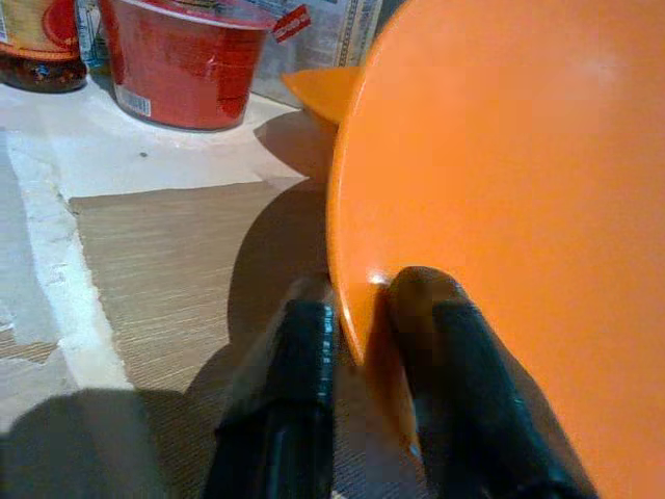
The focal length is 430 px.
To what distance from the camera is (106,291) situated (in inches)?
6.95

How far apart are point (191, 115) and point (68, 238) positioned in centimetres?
16.3

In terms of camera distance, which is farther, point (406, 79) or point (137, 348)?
point (137, 348)

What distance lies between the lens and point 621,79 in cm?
14.7

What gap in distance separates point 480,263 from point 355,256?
43 mm

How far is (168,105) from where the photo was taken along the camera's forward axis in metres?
0.320

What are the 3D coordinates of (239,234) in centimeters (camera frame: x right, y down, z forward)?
(-5.3, -0.6, 23.1)

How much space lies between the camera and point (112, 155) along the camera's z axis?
276 millimetres

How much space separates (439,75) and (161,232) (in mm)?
157

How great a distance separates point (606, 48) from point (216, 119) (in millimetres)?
275

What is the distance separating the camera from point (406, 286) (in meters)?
0.090

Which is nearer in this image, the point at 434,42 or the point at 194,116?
the point at 434,42

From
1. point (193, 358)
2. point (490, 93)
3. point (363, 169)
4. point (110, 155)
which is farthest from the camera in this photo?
point (110, 155)

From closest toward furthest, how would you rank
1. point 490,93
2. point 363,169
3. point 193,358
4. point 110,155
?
point 363,169 → point 490,93 → point 193,358 → point 110,155

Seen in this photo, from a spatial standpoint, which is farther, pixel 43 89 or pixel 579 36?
pixel 43 89

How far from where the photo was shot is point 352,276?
0.308 feet

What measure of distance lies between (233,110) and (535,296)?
296 millimetres

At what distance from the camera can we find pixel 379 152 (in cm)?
10.9

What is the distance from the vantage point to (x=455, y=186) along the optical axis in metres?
0.124

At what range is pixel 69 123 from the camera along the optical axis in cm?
29.7

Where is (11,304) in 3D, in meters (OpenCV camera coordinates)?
(-0.126, 0.023, 0.162)

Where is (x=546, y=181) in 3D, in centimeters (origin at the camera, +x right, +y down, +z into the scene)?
(6.7, -2.1, 13.5)

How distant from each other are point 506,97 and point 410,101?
3.8cm
